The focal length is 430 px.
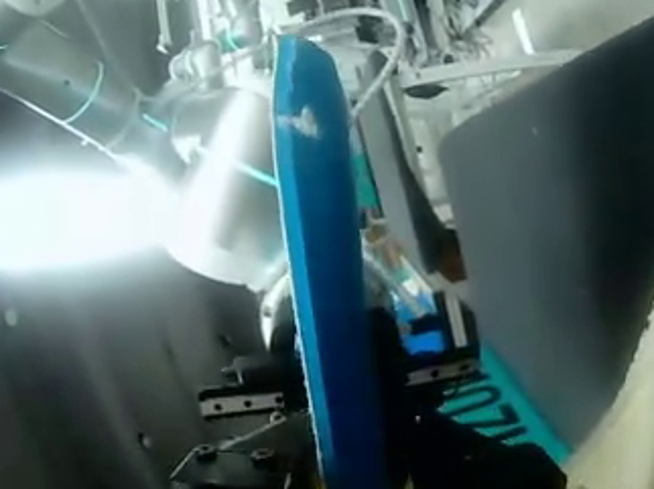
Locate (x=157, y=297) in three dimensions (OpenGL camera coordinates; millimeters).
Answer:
(-1357, -412, -3232)

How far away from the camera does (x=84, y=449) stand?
2.136 m

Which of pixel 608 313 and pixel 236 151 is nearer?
pixel 608 313

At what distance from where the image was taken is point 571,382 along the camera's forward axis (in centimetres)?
32.9

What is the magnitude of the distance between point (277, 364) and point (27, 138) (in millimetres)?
2704

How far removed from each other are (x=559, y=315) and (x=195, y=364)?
366.5cm

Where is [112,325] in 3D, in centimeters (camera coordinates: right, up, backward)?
(-147.9, -54.4, -266.0)

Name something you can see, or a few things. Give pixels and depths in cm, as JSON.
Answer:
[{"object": "insole", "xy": [319, 307], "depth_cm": 6.9}]

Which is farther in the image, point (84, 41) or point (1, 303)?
point (1, 303)

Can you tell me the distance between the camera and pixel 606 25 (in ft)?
3.086

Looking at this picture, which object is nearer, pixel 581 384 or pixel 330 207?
pixel 330 207

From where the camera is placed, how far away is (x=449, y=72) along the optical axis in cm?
114.7

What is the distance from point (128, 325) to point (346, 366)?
3.160 meters

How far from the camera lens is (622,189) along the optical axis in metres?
0.205

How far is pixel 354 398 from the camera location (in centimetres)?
7.3

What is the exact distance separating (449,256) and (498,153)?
0.832 metres

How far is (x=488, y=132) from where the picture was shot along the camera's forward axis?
41.4 centimetres

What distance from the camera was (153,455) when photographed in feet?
9.049
